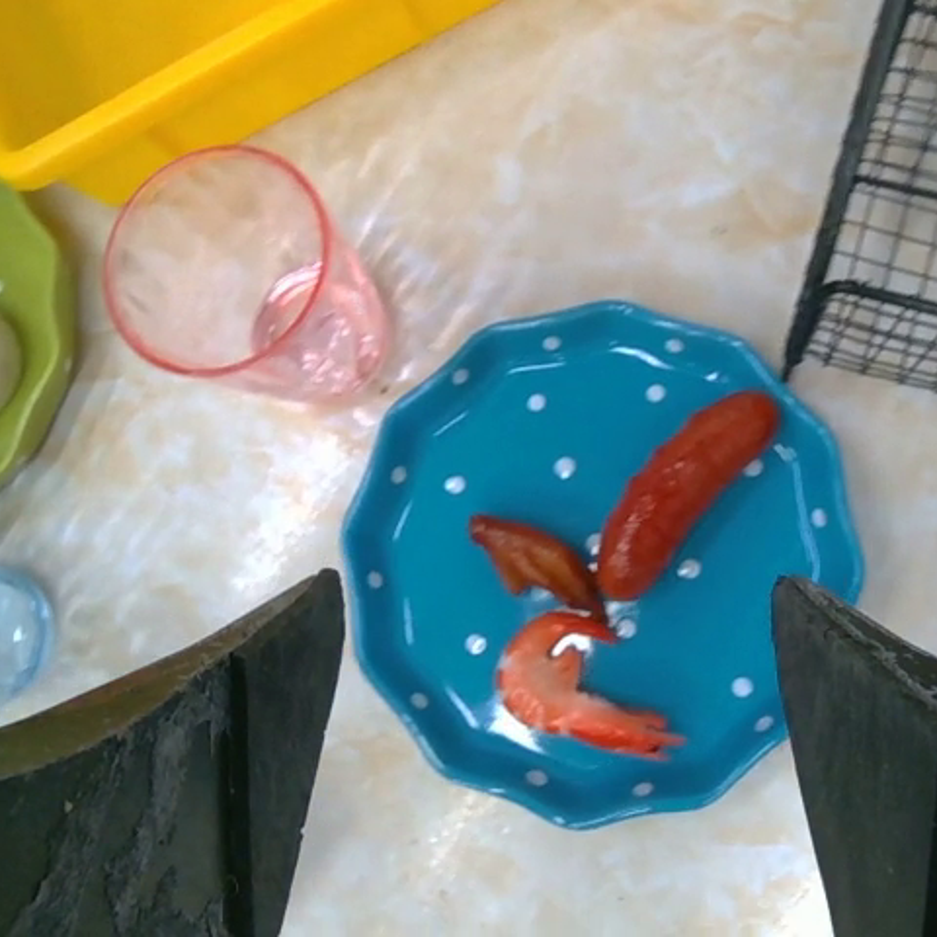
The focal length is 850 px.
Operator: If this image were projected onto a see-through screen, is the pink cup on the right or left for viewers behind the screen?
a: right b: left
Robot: a
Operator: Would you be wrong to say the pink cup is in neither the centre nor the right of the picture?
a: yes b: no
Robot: b
